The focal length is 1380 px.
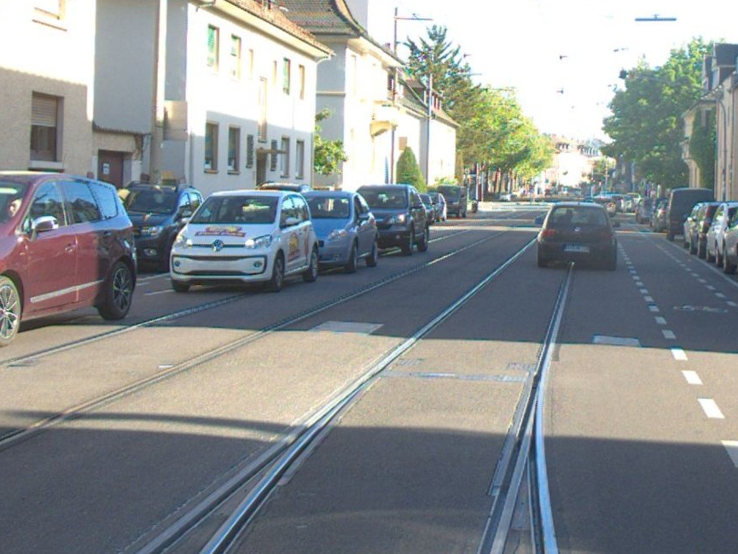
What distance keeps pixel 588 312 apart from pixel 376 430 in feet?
31.9

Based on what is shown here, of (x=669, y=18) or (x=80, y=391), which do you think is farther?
(x=669, y=18)

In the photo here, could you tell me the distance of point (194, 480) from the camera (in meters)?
7.40

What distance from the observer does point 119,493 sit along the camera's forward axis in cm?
703

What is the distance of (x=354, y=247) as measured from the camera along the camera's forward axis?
83.1 ft

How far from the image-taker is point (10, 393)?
1027cm

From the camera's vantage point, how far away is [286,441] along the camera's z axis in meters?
8.71

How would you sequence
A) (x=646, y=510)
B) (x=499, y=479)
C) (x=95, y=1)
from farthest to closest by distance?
(x=95, y=1), (x=499, y=479), (x=646, y=510)

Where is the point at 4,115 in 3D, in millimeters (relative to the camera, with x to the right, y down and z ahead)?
(-7202, -3063, 27688)

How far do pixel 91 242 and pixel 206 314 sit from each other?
91.7 inches

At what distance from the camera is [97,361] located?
39.8 ft

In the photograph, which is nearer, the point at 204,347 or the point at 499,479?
the point at 499,479

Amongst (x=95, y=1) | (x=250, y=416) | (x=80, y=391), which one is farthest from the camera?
(x=95, y=1)

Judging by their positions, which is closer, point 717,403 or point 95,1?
point 717,403

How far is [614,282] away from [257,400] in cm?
1579

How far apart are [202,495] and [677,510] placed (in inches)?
94.3

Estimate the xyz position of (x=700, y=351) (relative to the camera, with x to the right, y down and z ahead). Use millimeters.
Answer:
(3461, 741, 14279)

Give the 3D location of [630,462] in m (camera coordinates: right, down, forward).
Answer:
(1.53, 1.03, 8.04)

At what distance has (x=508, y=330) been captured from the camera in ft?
51.1

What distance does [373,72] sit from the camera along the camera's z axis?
71.8 m

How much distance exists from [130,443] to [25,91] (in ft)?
70.5

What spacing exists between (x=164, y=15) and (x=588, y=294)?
18.6m

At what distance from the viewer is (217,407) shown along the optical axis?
9778mm
